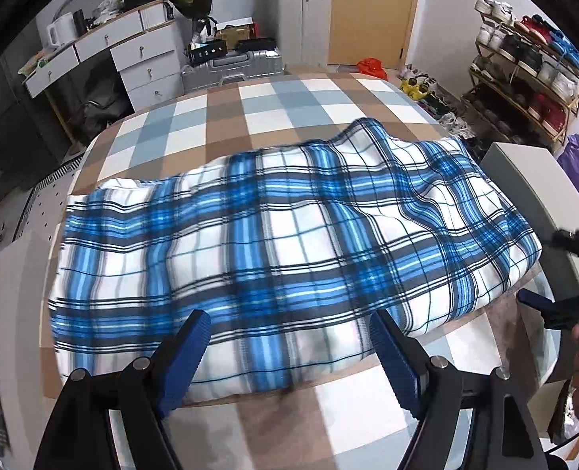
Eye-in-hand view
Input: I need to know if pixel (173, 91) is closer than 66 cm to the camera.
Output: No.
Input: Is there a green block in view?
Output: No.
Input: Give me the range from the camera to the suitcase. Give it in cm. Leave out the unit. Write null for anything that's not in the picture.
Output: 84.8
